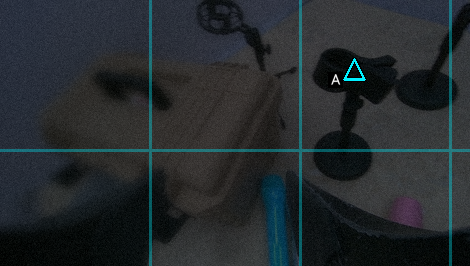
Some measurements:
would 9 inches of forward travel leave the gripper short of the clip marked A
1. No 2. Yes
1. No

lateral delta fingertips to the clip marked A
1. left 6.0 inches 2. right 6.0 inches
2. right 6.0 inches

